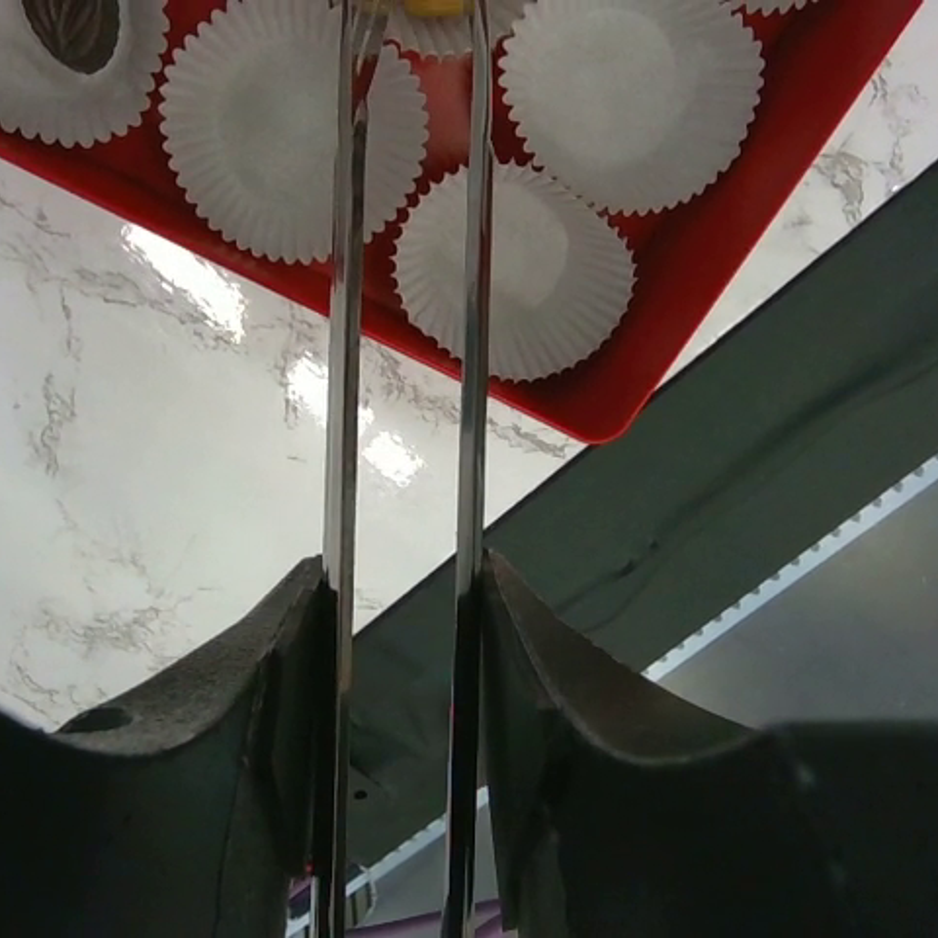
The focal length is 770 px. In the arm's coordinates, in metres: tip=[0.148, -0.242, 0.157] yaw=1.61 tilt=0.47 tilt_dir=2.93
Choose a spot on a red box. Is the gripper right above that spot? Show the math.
Red box: at (823, 49)
Where the gripper would land: (355, 357)
Offset right in the picture ≈ 0.137 m
Offset up in the picture ≈ 0.098 m
Picture right, in the arm's axes = (cos(yaw), sin(yaw)) = (cos(1.61), sin(1.61)) = (-0.039, 0.999)
Picture up, in the arm's axes = (-sin(yaw), cos(yaw)) = (-0.999, -0.039)
Move = offset right × picture right + offset up × picture up = 0.137 × (-0.039, 0.999) + 0.098 × (-0.999, -0.039) = (-0.103, 0.133) m
New position = tip + move = (0.148, -0.242) + (-0.103, 0.133) = (0.045, -0.109) m
Length of the move = √((-0.103)² + 0.133²) = 0.168 m
Lined up (within 0.02 m)? 0.168 ≥ 0.02, so no
